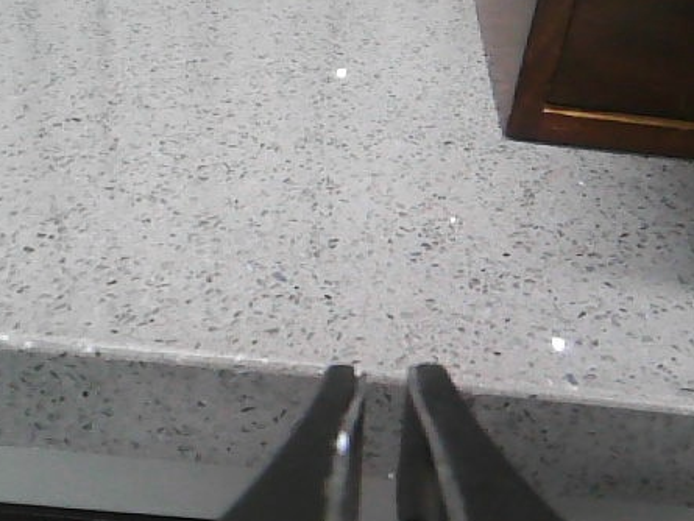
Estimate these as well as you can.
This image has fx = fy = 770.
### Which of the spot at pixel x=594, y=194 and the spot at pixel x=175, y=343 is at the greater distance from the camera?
the spot at pixel x=594, y=194

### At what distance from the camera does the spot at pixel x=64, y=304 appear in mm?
about 196 mm

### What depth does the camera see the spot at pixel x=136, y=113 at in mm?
about 268 mm

